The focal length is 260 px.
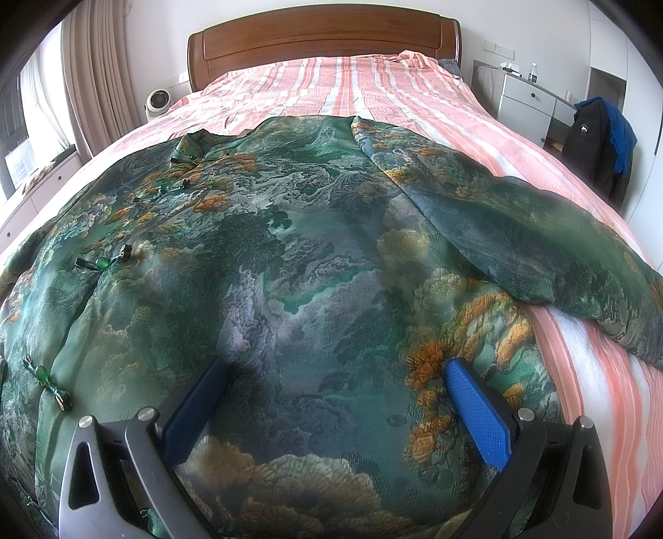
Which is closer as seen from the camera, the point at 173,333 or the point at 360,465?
the point at 360,465

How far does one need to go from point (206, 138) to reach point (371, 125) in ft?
0.817

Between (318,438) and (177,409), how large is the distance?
1.97 inches

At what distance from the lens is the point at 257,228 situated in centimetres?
14.0

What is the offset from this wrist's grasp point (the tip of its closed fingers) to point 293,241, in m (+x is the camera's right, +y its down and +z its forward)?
(-0.021, -0.059, 0.000)

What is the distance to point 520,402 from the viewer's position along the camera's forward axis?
75 mm

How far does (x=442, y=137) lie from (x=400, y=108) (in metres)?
0.303

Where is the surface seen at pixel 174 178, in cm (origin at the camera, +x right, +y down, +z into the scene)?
(-17.3, -11.7, 21.9)

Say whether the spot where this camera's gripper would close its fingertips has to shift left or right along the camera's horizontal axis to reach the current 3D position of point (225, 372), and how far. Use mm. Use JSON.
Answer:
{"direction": "left", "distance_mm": 45}

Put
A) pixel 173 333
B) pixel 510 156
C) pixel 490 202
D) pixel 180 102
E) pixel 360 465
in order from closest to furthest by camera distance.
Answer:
pixel 360 465
pixel 173 333
pixel 490 202
pixel 510 156
pixel 180 102

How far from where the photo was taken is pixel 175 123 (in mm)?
606

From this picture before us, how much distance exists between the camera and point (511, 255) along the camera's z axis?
0.112m

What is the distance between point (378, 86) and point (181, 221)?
1.131 metres

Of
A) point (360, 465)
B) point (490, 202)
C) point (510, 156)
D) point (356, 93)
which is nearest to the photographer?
point (360, 465)

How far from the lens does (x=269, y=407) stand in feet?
0.285

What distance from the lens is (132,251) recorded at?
0.135m

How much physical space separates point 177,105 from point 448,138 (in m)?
1.776

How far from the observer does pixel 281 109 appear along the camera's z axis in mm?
553

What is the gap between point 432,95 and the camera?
29.65 inches

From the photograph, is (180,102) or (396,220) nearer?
(396,220)

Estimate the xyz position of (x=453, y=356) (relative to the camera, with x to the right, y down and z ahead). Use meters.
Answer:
(0.052, 0.030, 0.097)

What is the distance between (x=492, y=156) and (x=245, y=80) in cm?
133.0

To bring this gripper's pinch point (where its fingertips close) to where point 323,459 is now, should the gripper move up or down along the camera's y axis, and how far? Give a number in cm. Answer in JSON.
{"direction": "down", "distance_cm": 2.5}

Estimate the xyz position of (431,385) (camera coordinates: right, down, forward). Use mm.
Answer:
(39, 40, 90)

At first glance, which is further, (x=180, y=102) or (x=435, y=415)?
(x=180, y=102)

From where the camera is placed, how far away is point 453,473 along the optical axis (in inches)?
2.62

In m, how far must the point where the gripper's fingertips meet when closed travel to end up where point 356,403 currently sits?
0.044
